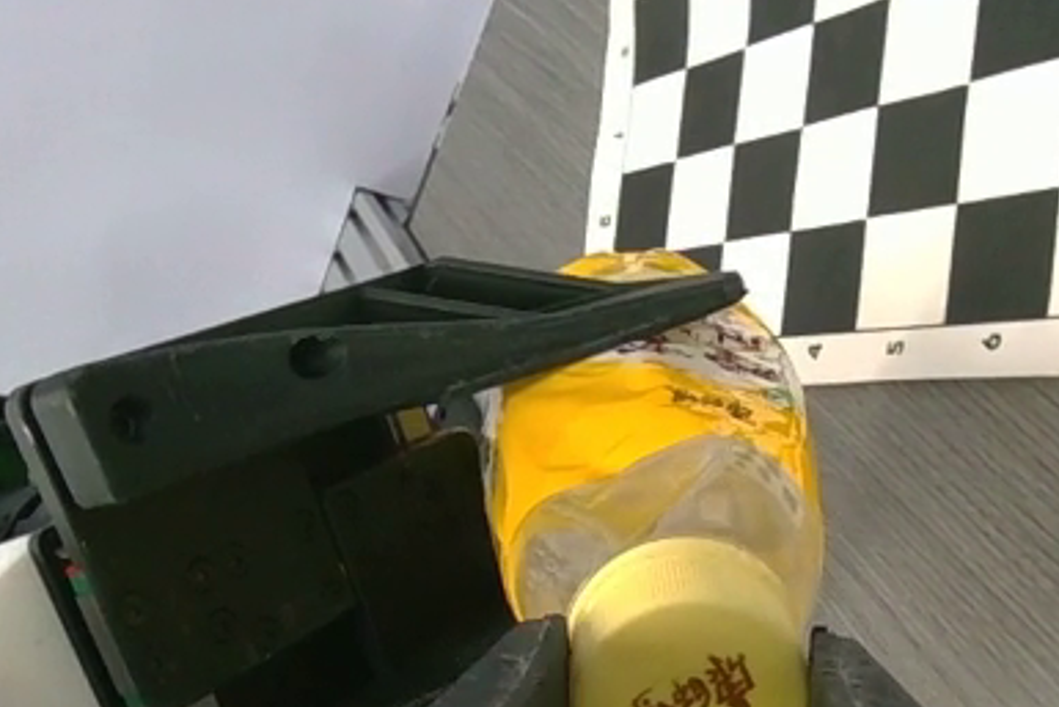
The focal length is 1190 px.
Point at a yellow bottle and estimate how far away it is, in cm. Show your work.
Pixel: (656, 496)
Edges: (510, 598), (823, 535)
Apparent size = √((823 - 510)² + (598 - 535)²) = 319 px
Real size ≈ 5.0 cm
Distance from the camera = focal length · real size / apparent size = 1190 · 5.0 / 319 = 18.7 cm
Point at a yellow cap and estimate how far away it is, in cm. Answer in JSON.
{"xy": [689, 636], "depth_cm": 14.0}
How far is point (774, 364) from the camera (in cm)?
22.7
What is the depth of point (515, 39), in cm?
59.0
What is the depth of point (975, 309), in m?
0.347
